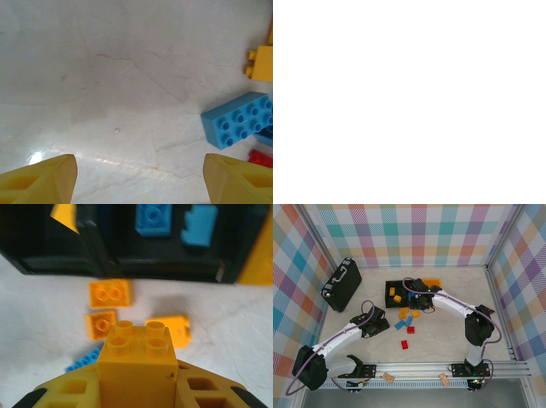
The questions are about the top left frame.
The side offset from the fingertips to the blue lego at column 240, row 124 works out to 0.093 m to the right.
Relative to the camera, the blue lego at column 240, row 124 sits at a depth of 0.164 m.
